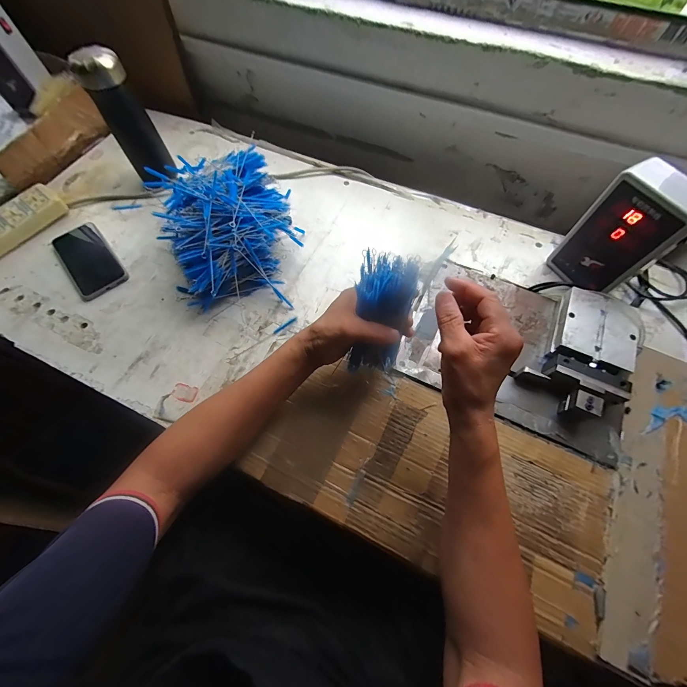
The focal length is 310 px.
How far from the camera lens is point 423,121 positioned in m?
0.62

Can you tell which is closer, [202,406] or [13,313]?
[202,406]

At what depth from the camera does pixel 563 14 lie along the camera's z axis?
472 mm

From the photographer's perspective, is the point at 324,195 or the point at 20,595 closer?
the point at 20,595

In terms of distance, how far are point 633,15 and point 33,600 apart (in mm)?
939

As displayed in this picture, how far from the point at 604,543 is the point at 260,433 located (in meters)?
0.45

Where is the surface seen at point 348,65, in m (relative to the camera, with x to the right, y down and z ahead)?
(0.010, -0.514, 0.570)

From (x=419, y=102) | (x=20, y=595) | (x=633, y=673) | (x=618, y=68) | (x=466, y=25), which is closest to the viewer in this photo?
(x=20, y=595)

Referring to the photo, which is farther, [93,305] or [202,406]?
[93,305]

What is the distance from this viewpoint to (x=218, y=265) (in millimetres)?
463

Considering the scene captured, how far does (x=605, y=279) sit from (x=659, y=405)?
196 mm

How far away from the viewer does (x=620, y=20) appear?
453 millimetres

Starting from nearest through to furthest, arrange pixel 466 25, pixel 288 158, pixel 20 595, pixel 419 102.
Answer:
1. pixel 20 595
2. pixel 466 25
3. pixel 419 102
4. pixel 288 158

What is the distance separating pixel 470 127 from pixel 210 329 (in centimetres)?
61.5

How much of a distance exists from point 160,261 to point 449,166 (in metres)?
0.63

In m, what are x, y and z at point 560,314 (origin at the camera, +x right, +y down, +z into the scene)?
(0.331, -0.044, 0.469)

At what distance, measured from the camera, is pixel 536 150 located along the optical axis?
0.58m

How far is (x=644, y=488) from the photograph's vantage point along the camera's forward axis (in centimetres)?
39.2

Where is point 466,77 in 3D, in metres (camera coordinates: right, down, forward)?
(0.214, -0.463, 0.535)

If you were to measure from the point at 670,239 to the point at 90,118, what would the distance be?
42.88 inches

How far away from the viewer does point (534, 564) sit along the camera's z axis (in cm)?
36.2

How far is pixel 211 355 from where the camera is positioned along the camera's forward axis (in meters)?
0.48

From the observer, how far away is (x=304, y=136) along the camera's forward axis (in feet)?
2.71
